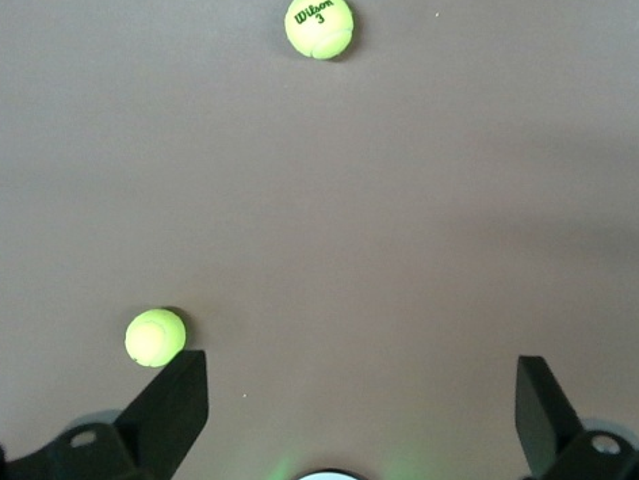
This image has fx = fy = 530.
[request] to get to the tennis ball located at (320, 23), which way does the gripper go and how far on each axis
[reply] left: 2.5 in / up: 7.5 in / forward: 14.4 in
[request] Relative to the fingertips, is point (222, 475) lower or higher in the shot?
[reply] lower
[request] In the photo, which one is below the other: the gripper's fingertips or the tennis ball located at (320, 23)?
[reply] the gripper's fingertips
